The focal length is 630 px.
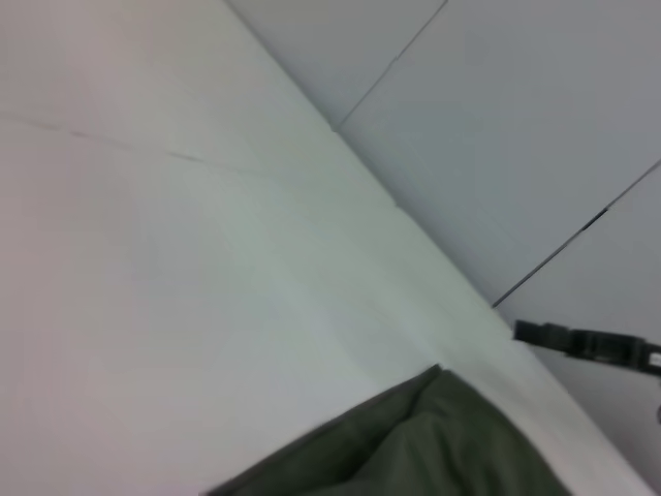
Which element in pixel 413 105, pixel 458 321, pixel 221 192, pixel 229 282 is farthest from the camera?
pixel 413 105

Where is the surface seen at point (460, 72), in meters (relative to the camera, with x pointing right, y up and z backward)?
(0.206, 0.272, -0.956)

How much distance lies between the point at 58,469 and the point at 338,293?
337 mm

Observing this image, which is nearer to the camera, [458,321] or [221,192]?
[221,192]

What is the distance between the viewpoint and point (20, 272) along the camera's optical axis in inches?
12.46

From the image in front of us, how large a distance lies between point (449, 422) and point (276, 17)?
0.87 m

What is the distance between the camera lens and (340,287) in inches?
22.75

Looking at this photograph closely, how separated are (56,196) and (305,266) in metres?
0.23

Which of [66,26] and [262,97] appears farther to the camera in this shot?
[262,97]

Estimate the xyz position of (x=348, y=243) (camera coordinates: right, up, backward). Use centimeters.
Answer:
(2.7, 1.0, -67.9)

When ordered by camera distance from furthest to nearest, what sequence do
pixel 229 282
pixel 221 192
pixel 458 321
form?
1. pixel 458 321
2. pixel 221 192
3. pixel 229 282

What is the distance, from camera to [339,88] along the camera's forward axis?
3.483 feet

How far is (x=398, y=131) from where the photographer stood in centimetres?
101.1

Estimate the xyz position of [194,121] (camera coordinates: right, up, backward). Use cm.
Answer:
(-13.0, 13.2, -63.4)

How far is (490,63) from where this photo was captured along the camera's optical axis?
0.93 meters

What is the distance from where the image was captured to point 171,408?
0.32 meters

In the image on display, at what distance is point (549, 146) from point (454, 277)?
9.08 inches

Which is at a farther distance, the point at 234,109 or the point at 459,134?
the point at 459,134

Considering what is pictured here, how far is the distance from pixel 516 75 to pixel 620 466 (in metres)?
0.54

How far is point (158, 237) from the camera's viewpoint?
428 mm

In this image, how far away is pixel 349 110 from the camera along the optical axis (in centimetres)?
105.5

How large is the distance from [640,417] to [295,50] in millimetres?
786

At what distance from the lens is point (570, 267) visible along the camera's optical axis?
89.2cm
